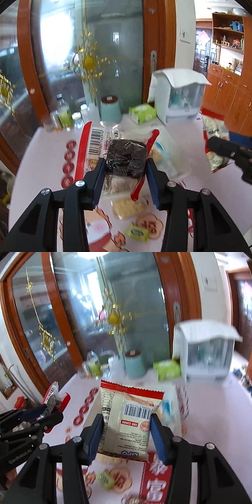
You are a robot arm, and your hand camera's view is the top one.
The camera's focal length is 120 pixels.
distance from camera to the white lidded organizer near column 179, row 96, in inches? 21.4 inches
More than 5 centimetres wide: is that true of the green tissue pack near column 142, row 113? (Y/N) Y
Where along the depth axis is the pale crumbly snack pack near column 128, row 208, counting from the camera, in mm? 297 millimetres
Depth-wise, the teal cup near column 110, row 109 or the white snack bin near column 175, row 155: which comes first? The white snack bin
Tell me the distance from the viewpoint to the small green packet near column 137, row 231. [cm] 24.8 centimetres
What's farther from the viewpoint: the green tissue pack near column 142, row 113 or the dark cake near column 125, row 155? The green tissue pack
